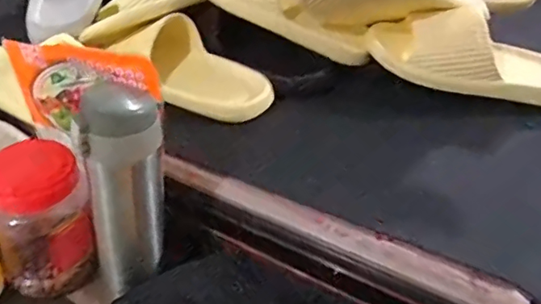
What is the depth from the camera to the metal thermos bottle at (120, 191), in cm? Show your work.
Opposite edges: (100, 82), (126, 292)
Real span parallel to the image plane ≈ 19.2 cm
Span in the image = √((126 − 100)² + (292 − 82)²) = 212 px
Focal length ≈ 530 px
Distance = focal length × real span ÷ span in the image = 530 × 19.2 ÷ 212 = 48.0 cm
